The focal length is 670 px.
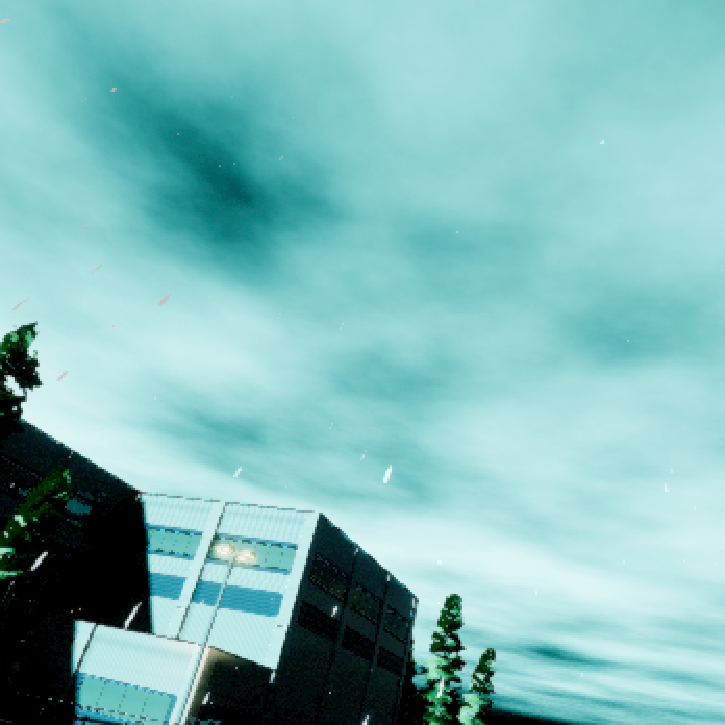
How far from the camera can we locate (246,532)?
51.6m

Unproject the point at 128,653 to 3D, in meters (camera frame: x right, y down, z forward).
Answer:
(-12.77, 15.82, 41.09)

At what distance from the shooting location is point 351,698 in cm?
5575

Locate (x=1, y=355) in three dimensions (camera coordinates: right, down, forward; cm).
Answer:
(-1509, -59, 2990)

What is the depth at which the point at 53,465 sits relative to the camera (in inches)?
1935

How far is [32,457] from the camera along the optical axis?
4759cm

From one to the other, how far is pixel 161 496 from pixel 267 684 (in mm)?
17555

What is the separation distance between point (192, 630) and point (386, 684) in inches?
863

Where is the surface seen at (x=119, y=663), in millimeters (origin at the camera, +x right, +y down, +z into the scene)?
(-13138, 16291, 40934)

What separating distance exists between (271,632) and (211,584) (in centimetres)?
615

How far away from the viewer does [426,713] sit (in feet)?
262

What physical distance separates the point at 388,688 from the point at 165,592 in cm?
2388

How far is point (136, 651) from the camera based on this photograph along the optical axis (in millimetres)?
40966

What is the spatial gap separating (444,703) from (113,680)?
5141 centimetres

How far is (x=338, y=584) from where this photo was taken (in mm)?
53882

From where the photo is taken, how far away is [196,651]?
3937cm

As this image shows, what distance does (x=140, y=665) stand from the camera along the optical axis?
40.4 metres

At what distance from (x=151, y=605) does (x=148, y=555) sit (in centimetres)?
372
